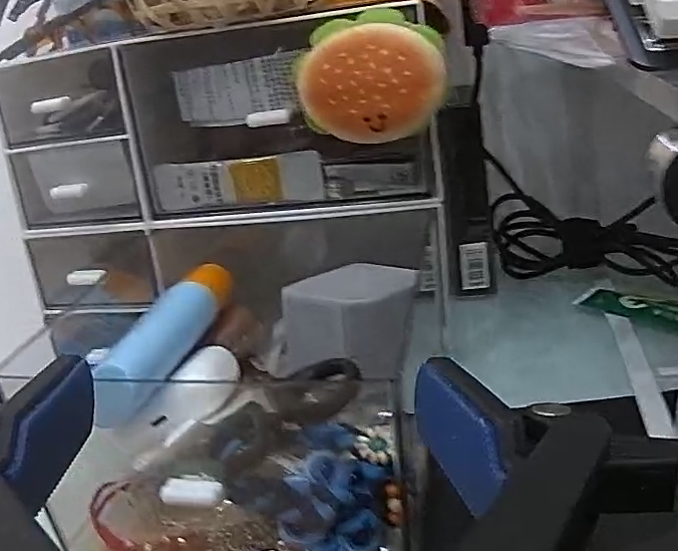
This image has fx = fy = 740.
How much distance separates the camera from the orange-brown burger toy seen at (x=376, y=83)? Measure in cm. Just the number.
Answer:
29.9
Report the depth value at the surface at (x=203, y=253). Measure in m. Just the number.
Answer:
0.378
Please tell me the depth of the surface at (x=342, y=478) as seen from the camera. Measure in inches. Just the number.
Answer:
9.8
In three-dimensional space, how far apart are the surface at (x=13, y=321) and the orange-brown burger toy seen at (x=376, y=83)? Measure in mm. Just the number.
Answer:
448
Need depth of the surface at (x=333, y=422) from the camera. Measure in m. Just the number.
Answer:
0.254
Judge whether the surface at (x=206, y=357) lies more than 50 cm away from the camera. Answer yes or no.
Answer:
No.
